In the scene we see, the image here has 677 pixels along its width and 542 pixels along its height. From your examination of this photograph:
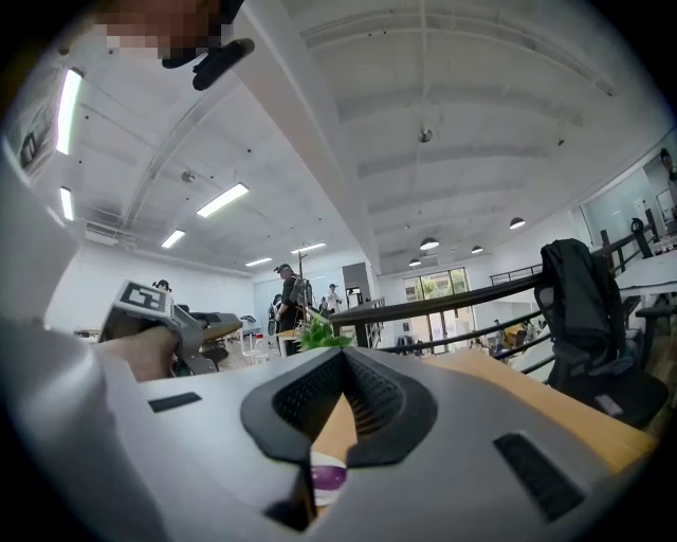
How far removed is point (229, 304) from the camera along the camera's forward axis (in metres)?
5.361

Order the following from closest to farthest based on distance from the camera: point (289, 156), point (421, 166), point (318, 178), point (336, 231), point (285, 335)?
point (318, 178) < point (285, 335) < point (289, 156) < point (421, 166) < point (336, 231)

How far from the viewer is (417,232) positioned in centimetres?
566.6

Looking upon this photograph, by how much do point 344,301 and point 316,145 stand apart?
4888 millimetres

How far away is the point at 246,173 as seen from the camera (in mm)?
2516

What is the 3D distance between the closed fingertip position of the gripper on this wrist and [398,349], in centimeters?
82.6

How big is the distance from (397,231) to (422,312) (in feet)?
16.647

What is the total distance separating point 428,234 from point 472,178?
288.2 centimetres

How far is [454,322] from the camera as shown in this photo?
21.297ft

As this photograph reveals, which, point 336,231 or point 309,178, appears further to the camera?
point 336,231

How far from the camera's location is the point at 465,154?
8.065 feet

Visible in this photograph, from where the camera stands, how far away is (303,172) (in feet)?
9.274

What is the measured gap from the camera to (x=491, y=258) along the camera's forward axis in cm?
570.1

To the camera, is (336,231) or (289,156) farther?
(336,231)

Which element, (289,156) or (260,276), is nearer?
(289,156)

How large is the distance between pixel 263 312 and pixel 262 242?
9.011ft

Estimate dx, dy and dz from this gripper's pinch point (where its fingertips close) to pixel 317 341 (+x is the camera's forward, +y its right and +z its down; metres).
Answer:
(0.461, -0.086, 0.218)

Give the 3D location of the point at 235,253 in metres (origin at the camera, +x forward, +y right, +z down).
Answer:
(5.925, -4.464, -0.651)

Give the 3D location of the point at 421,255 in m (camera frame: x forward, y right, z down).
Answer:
(6.290, 3.295, -0.565)

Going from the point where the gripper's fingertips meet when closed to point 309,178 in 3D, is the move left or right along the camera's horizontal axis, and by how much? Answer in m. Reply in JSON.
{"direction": "left", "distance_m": 0.683}

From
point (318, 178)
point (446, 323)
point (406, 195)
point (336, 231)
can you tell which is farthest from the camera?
point (446, 323)

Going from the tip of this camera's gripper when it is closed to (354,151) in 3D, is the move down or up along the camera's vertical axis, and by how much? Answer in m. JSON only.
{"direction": "up", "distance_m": 2.174}

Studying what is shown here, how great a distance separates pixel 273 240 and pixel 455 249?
7.283 metres

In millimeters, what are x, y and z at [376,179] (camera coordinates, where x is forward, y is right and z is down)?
(3258, 742, -1999)

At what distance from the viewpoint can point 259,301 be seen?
6.053 metres

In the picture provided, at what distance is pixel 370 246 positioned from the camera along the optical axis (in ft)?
13.948

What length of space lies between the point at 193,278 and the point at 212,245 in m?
1.375
